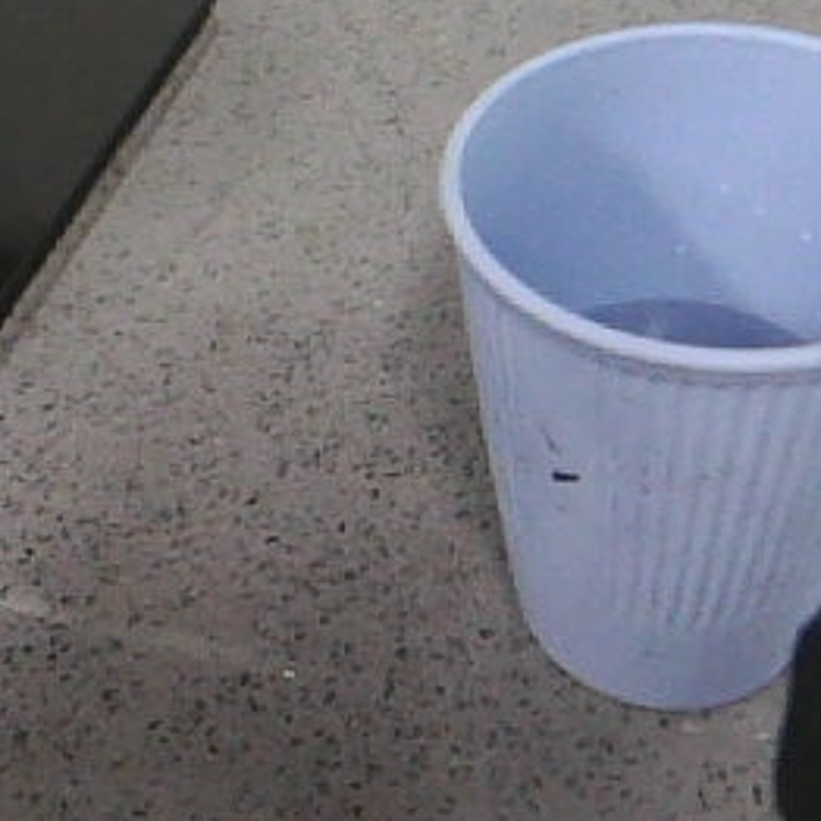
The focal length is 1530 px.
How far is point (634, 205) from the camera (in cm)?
28.2
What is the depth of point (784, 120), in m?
0.265
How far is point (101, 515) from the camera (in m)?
0.338
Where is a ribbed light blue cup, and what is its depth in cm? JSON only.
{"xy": [731, 233], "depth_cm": 28.2}
